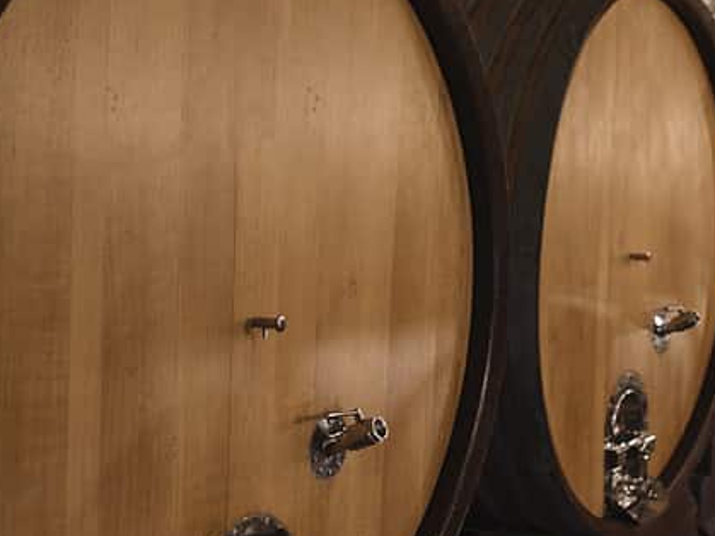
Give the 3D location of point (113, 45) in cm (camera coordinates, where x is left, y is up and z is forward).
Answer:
(25, 23, 144)

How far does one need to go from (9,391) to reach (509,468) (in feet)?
4.41

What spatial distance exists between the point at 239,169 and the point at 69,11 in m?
0.32

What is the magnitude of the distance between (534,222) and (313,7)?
743 mm

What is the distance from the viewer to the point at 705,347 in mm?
3237

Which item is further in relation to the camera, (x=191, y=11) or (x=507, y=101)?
(x=507, y=101)

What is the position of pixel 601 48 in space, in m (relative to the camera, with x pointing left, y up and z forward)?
(-0.47, 0.42, 2.68)

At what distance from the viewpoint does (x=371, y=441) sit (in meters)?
1.82

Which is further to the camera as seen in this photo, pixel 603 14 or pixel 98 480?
pixel 603 14

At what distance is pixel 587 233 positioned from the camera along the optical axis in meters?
2.65

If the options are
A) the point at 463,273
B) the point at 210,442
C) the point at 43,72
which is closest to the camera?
the point at 43,72

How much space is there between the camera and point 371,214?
1.90 m

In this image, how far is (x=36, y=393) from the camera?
1384mm

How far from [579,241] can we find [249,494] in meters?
1.11

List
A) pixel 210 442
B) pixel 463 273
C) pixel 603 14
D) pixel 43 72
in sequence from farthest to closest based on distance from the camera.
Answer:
pixel 603 14
pixel 463 273
pixel 210 442
pixel 43 72

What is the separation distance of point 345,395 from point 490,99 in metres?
0.53

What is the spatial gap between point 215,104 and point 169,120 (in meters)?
0.09

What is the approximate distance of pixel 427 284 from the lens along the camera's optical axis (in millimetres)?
2053

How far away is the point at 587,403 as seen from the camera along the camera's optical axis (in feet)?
8.83

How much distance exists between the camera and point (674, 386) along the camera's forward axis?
313 cm

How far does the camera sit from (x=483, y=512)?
107 inches

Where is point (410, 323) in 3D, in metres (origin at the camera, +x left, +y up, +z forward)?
(-0.08, -0.08, 2.01)
